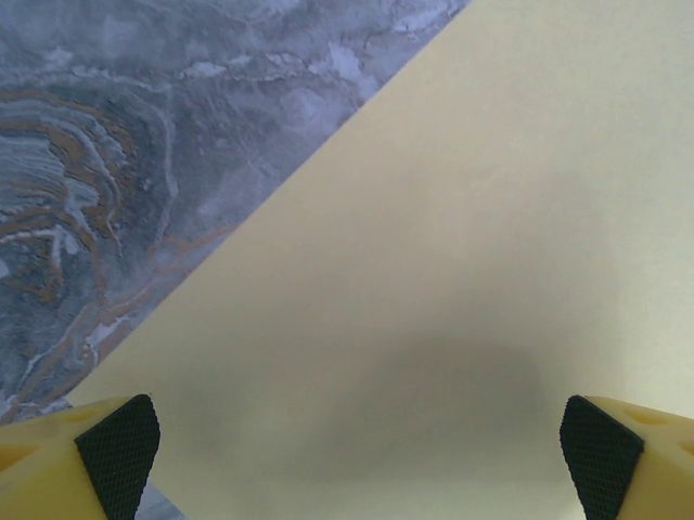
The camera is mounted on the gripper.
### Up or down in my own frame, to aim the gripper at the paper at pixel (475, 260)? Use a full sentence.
To aim directly at the paper at pixel (475, 260), the end effector must shift, in its own frame, up.

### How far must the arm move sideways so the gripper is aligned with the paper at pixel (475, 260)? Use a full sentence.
Taken left-right from the claw, the paper at pixel (475, 260) is located 1.1 inches to the right.

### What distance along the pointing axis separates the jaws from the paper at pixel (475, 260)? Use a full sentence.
Only counting the approach direction, the paper at pixel (475, 260) is forward of the fingertip plane by 0.8 inches.

